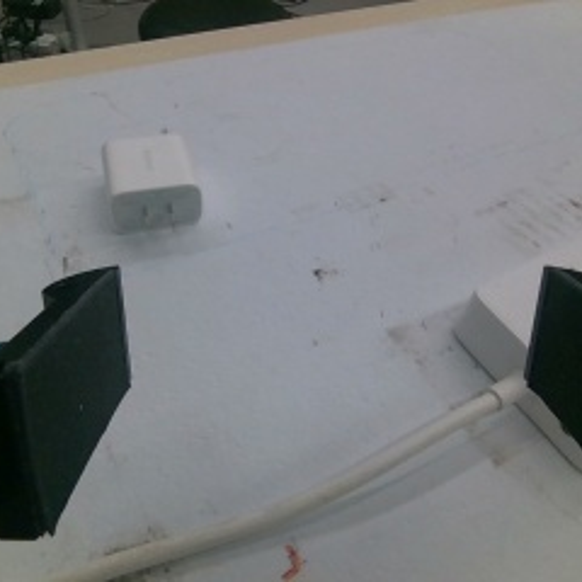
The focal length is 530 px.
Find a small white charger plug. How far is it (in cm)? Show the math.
Pixel: (153, 183)
Edge pixels: (111, 187), (195, 176)
Size in the image = √((195 − 111)² + (187 − 176)²) = 85 px
Actual size ≈ 4.2 cm
Distance from the camera = focal length × actual size / size in the image = 530 × 4.2 / 85 = 26.2 cm
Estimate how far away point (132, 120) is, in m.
0.352
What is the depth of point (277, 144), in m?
0.345
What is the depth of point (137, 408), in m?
0.213
